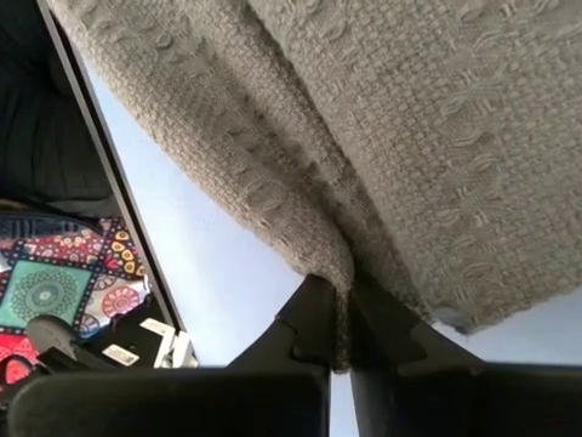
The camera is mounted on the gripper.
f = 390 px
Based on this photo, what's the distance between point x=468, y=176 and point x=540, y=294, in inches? 1.3 inches or so.
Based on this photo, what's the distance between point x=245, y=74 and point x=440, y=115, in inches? 2.1 inches or so.
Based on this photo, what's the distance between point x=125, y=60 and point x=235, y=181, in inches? 1.8 inches or so.
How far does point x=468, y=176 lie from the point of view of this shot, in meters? It's 0.089 meters away.
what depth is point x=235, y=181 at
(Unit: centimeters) Roughly 10.7 centimeters.
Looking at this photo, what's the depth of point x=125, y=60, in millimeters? Roughly 108 millimeters from the viewpoint.
